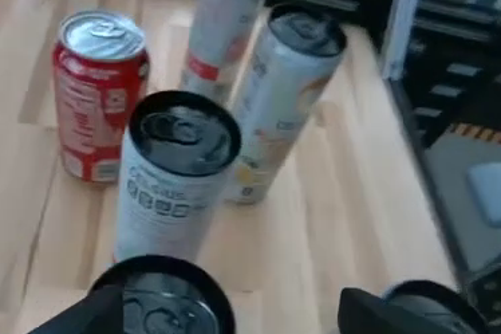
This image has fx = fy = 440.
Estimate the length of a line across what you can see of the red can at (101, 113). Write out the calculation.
Physical size ≈ 12.4 cm
Opposite edges: (101, 11), (101, 181)
Apparent size = 181 - 11 = 170 px
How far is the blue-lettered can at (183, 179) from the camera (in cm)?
21.2
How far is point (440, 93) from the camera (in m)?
0.679
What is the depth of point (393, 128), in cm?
49.7
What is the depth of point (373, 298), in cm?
9.8
